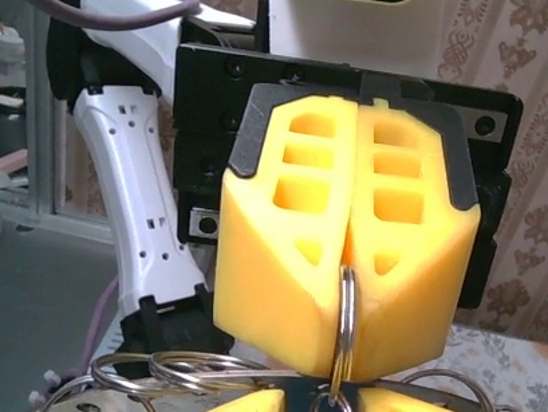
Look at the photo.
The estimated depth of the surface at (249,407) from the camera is 8.3 cm.
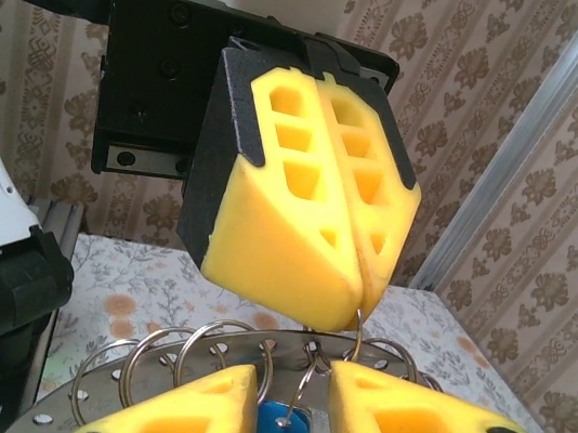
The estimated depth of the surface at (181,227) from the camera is 12.0 cm.
